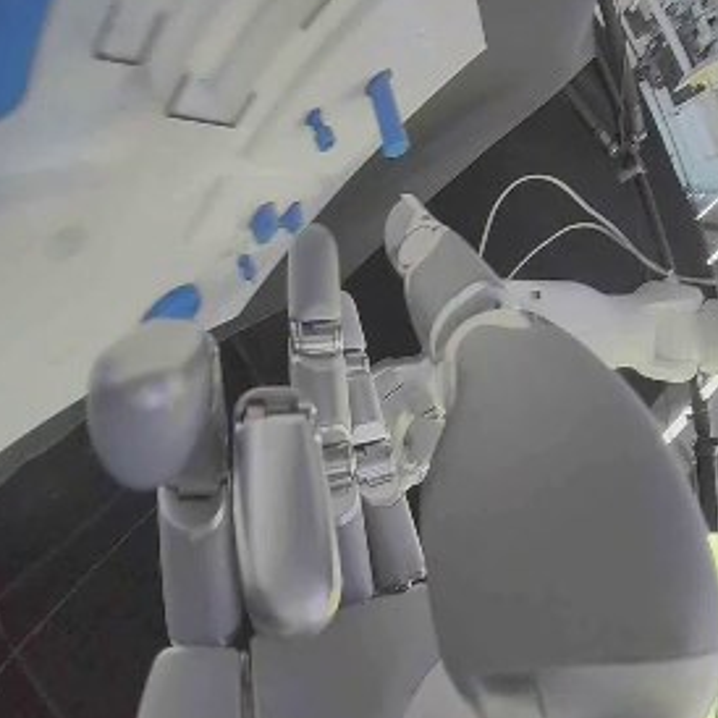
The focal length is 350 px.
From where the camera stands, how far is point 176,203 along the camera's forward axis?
196 millimetres

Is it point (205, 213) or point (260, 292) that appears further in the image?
point (260, 292)

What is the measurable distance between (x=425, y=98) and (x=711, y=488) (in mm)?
681

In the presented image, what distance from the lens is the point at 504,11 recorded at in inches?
8.62

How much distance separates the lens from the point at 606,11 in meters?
0.416

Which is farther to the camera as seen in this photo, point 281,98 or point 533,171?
point 533,171

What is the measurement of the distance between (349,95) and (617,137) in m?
0.659

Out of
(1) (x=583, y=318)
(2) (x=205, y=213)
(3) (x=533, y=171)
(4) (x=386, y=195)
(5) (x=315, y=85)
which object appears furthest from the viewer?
(3) (x=533, y=171)

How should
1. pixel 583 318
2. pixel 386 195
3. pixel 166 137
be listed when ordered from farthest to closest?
pixel 386 195
pixel 583 318
pixel 166 137

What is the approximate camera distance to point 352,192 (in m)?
0.387

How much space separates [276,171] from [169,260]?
93 mm

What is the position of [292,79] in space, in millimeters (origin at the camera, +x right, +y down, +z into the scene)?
(-40, -119, 170)

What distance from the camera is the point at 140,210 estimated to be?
175 mm

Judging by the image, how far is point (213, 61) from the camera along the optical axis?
11.3 cm

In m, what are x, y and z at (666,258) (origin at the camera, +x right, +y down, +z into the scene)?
(0.595, -0.173, 0.510)

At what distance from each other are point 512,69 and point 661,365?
1.195 ft

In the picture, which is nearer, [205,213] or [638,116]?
[205,213]

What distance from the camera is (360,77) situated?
20.3 cm

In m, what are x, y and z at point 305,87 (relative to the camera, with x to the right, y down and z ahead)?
(-0.035, -0.122, 0.181)

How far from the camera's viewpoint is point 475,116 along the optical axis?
415 millimetres

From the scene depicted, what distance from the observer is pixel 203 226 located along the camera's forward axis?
0.240 meters

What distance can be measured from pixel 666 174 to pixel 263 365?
58.90 inches

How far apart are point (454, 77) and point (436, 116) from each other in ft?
0.203
